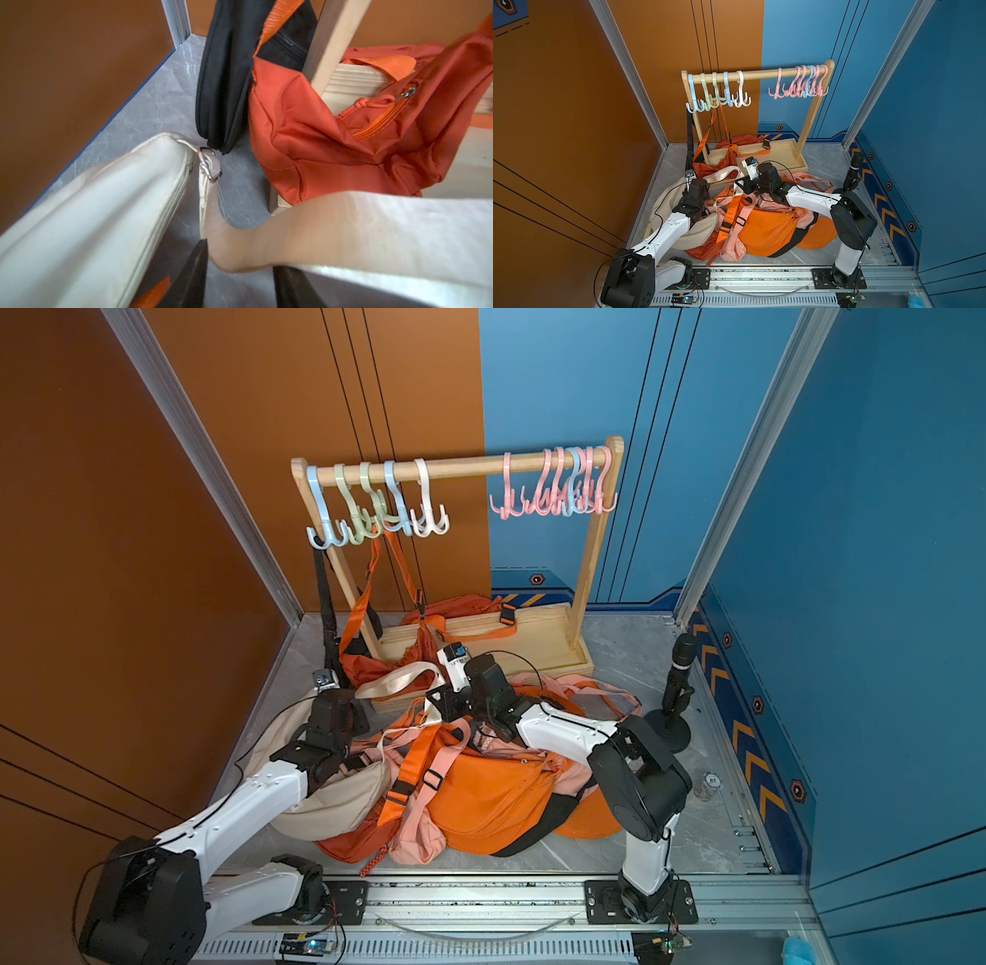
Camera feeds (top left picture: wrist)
<question>Estimate the straight-line distance from the gripper tips to the black bag seen at <226, 80>.
[1] 69 millimeters
[2] 47 millimeters
[3] 103 millimeters</question>
<answer>3</answer>
